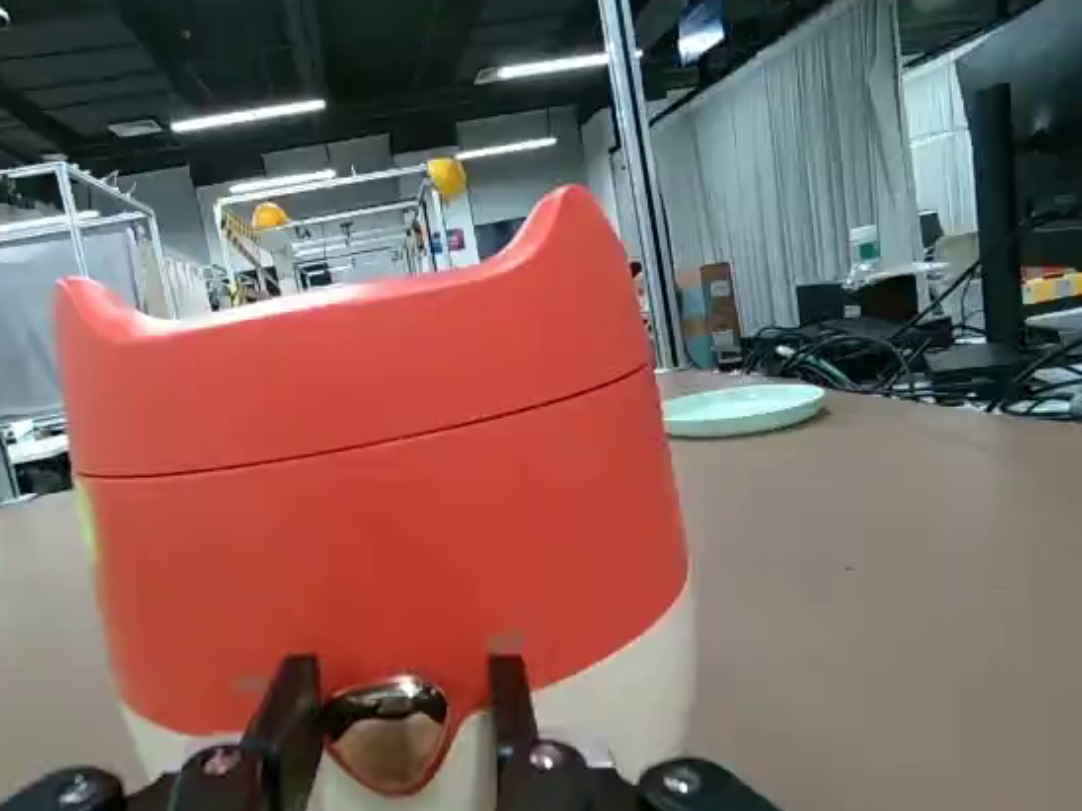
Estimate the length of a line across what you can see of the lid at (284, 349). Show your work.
Actual span ≈ 14.8 cm
Edges: (66, 390), (633, 286)
Apparent span = sqrt((633 - 66)^2 + (390 - 286)^2) = 576 px
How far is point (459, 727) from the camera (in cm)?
18.0
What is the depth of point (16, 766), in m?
0.361
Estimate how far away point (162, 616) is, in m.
0.183
